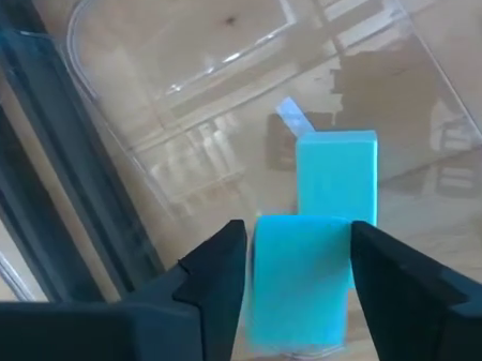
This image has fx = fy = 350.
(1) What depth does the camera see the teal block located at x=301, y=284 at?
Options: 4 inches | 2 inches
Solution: 4 inches
